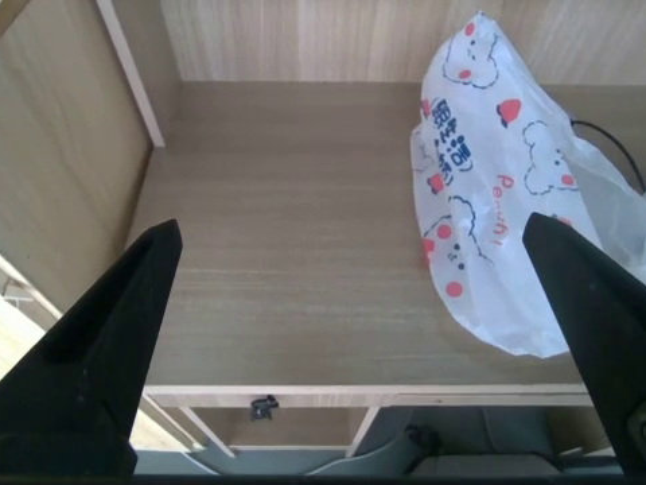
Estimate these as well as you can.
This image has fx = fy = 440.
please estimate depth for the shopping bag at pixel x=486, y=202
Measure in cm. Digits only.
44.0

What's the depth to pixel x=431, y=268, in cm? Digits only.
47.6

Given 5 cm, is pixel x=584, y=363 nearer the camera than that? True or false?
False.

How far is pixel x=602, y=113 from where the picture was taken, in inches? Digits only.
26.9

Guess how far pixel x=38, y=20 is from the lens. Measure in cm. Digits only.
36.5

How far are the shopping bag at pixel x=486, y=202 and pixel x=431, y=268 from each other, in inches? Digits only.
3.5

